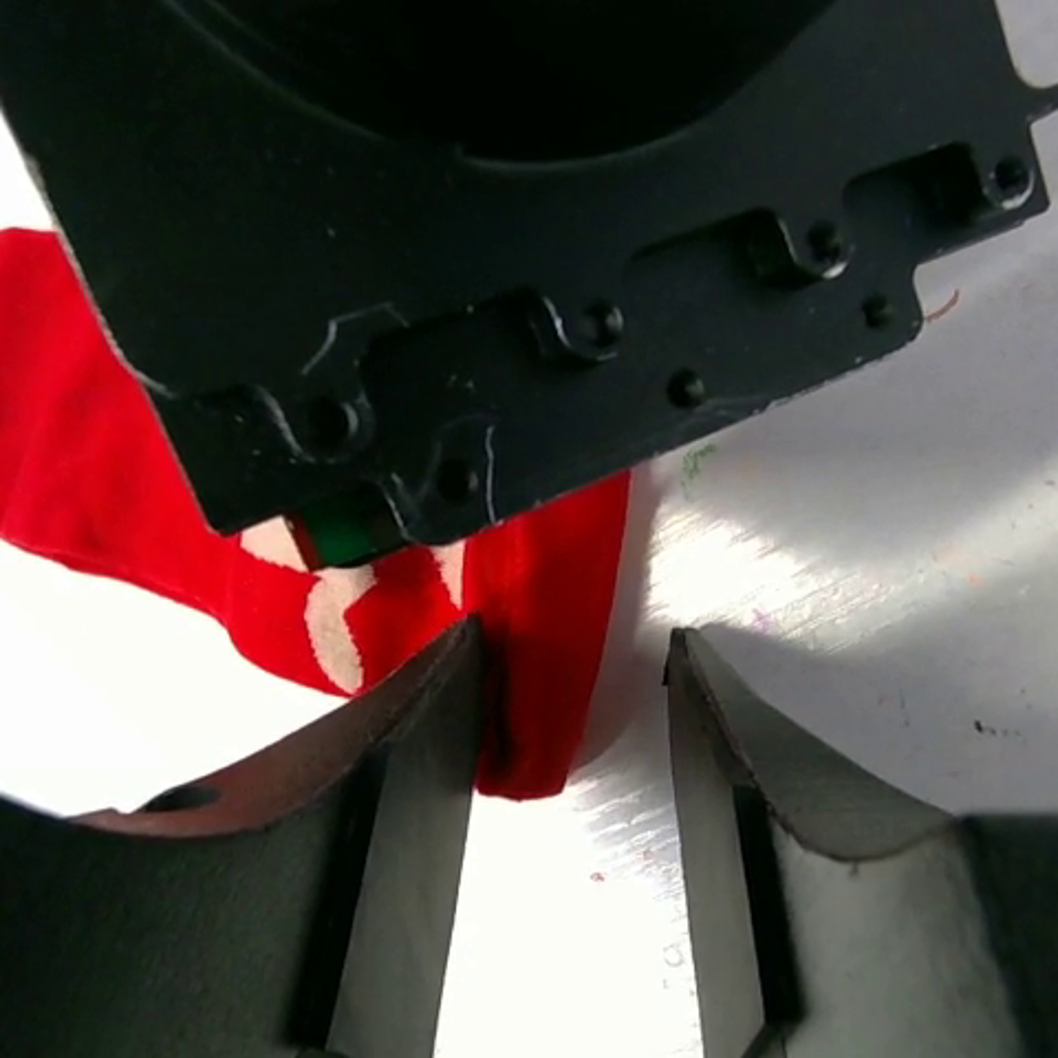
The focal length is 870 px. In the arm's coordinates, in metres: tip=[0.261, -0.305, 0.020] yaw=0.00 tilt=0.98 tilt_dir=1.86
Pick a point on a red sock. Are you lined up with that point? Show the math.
Red sock: at (40, 446)
Where the gripper would land if lowered vertically: (584, 636)
Error right in the image ≈ -0.151 m
Error up in the image ≈ 0.041 m
Image right, in the arm's axes = (cos(yaw), sin(yaw)) = (cos(0.00), sin(0.00)) = (1.000, 0.000)
Image up, in the arm's axes = (-sin(yaw), cos(yaw)) = (0.000, 1.000)
Move = error right · image right + error up · image up = -0.151 · (1.000, 0.000) + 0.041 · (0.000, 1.000) = (-0.151, 0.041) m
Target = tip + move = (0.261, -0.305) + (-0.151, 0.041) = (0.110, -0.264) m
Length of the move = √((-0.151)² + 0.041²) = 0.156 m
Lined up (within 0.02 m)? 0.156 ≥ 0.02, so no
